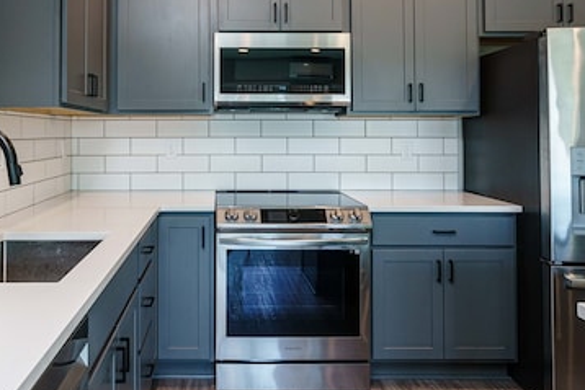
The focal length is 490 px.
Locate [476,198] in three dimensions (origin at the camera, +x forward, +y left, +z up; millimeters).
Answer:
(2950, -1004, -3)

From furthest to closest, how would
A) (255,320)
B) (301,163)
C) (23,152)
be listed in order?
(301,163)
(255,320)
(23,152)

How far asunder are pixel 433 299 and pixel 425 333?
0.18 meters

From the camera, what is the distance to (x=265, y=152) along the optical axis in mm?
3090

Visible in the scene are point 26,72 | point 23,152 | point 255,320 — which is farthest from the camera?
point 255,320

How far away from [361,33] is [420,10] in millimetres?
355

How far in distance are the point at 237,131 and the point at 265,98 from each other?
44 cm

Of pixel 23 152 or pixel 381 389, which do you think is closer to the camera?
pixel 23 152

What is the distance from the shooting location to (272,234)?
2.45 meters

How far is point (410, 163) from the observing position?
323cm

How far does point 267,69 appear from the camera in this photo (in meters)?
2.67

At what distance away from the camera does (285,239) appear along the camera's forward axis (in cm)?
246

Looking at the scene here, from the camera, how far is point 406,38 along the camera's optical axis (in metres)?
2.84

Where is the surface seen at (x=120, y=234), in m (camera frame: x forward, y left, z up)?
(1.69, 0.61, -0.14)

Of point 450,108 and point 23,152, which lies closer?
point 23,152

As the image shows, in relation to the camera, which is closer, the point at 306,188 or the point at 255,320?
the point at 255,320

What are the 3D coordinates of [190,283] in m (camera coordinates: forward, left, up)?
(2.51, 0.53, -0.44)

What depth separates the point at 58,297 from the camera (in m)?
1.01

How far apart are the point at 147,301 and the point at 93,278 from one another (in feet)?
3.32

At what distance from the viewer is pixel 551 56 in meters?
2.34

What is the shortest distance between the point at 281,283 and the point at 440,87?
56.1 inches

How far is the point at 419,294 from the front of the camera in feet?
8.87

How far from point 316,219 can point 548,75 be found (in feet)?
4.03
